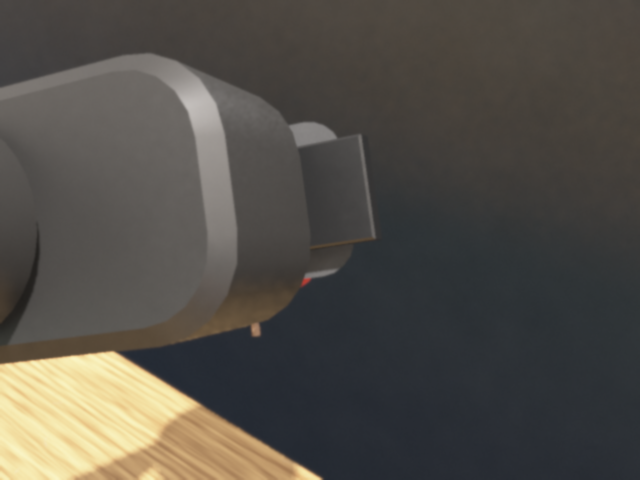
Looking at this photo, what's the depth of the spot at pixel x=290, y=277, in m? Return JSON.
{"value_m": 0.151}

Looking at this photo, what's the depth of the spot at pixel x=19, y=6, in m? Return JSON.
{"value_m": 0.810}

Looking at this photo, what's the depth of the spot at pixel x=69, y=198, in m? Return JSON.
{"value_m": 0.133}

